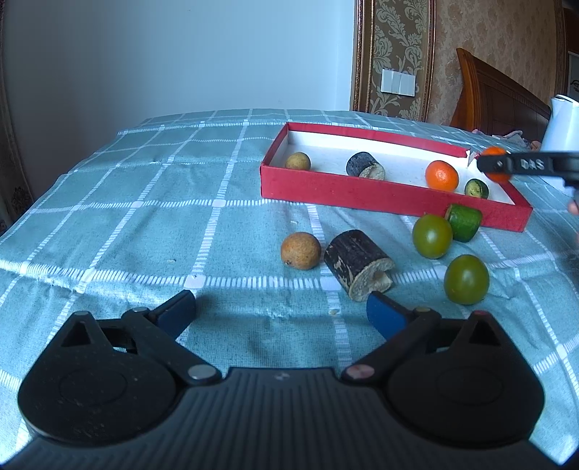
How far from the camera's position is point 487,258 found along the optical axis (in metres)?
0.196

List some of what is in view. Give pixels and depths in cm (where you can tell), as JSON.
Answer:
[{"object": "brown round fruit", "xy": [298, 161], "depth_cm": 28.2}, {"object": "wooden headboard", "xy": [499, 97]}, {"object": "white jug", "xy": [562, 130]}, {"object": "green checked cloth", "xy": [144, 216], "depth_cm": 23.6}]

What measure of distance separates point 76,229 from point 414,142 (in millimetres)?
467

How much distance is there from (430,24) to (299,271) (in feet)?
3.920

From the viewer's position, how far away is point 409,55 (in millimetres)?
803

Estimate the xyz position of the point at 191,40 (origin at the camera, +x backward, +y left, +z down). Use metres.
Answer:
(-0.659, 0.283, -0.588)

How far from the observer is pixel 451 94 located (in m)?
1.020

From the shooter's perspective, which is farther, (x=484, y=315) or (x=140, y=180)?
(x=140, y=180)

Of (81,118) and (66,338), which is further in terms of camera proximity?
(81,118)

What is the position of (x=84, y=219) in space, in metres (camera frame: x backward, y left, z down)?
(-0.231, 0.211, -0.010)

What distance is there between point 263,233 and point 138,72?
79.4 cm

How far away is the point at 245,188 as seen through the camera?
0.284 m

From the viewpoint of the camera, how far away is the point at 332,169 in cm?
32.6

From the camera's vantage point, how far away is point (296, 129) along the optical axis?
0.394 metres

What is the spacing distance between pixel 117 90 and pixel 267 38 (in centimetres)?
51.5

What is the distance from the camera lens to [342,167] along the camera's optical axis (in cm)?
33.2

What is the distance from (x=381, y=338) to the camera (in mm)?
138

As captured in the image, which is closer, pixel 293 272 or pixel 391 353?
pixel 391 353
